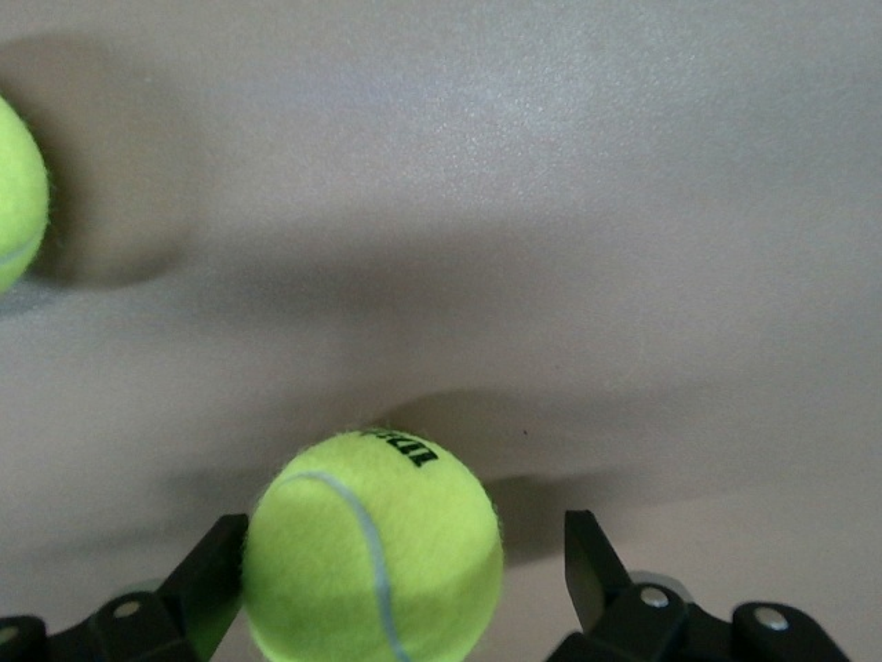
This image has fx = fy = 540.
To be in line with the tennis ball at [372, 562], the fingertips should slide 0.5 centimeters left.
